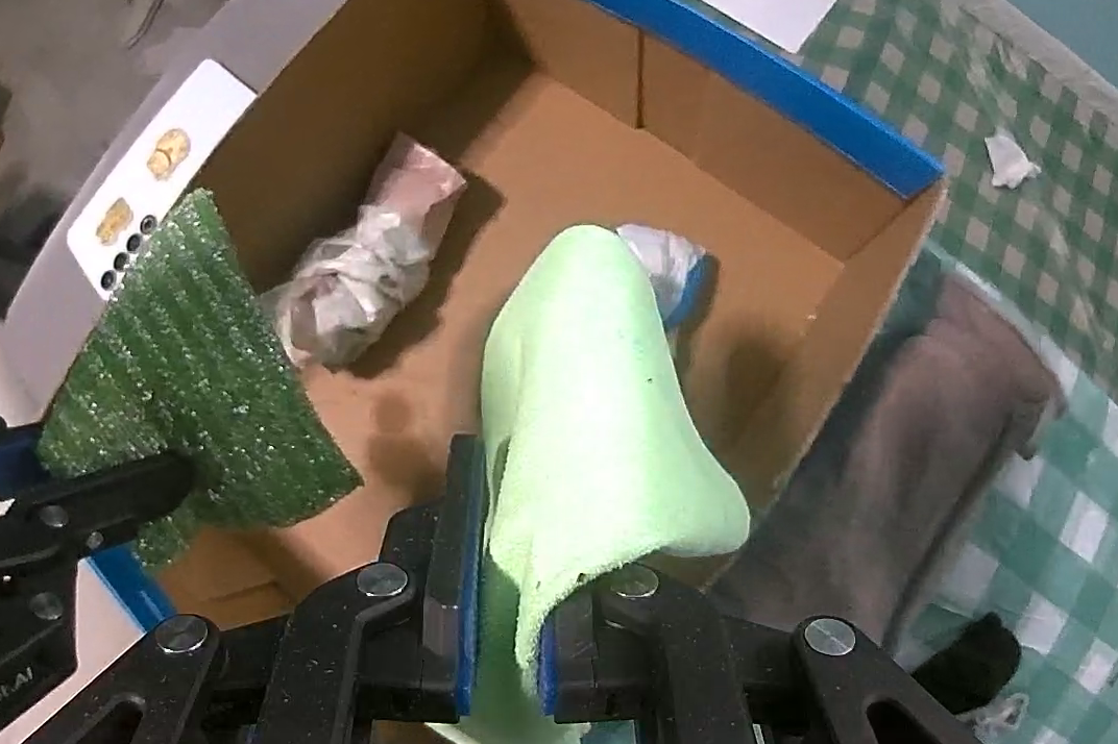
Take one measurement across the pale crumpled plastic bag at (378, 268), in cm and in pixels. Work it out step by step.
Physical span ≈ 4.7 cm
Opposite edges: (337, 233), (414, 299)
Span in the image = √((414 - 337)² + (299 - 233)²) = 101 px
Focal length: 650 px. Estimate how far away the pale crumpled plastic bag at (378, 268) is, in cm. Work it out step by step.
Depth = focal length × physical span / span in the image = 650 × 4.7 / 101 = 30.2 cm
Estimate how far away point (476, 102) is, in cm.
33.7
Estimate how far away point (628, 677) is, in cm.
6.8
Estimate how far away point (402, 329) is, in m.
0.31
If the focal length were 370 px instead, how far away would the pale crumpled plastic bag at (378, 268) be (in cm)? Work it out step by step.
Depth = focal length × physical span / span in the image = 370 × 4.7 / 101 = 17.2 cm
